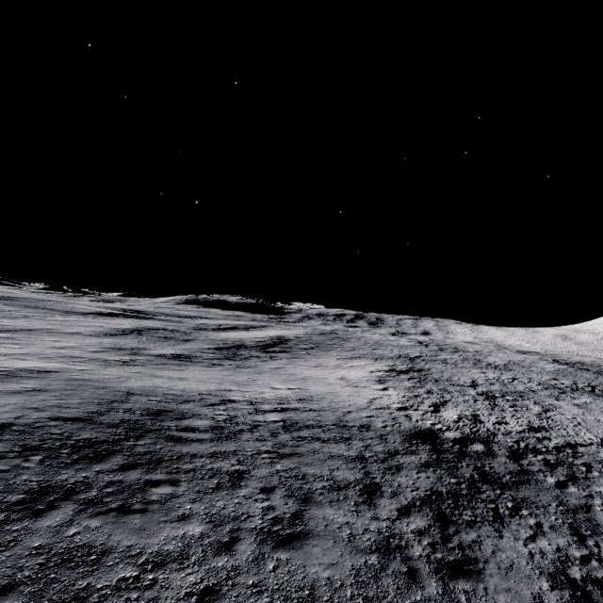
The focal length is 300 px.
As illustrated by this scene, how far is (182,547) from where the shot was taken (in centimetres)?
636

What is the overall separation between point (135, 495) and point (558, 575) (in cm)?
1076

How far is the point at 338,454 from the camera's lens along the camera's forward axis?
39.5 feet

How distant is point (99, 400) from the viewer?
1338 centimetres

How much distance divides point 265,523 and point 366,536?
8.62ft

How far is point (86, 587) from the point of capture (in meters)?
5.16

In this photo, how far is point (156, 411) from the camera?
43.9 feet

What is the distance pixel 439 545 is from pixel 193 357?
80.9 ft

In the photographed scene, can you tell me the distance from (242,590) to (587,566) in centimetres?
897

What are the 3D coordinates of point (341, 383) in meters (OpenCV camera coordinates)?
(3.31, 6.82, 24.94)

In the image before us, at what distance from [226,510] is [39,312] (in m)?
54.8

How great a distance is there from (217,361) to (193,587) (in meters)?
23.7

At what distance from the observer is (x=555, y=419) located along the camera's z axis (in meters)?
20.3

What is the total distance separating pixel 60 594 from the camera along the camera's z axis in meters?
4.96

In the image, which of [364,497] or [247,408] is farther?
[247,408]

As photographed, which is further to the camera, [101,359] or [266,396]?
[101,359]

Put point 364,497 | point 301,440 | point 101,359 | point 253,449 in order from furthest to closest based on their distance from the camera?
point 101,359
point 301,440
point 253,449
point 364,497

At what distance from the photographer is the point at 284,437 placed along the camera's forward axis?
42.0 ft

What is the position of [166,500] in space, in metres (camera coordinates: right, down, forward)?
(-3.46, 5.10, 7.71)

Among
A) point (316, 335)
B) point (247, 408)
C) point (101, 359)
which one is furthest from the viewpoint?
point (316, 335)

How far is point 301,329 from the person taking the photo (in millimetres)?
68312

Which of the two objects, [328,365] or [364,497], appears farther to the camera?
[328,365]

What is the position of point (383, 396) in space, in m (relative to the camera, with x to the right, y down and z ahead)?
(6.07, 6.97, 22.20)
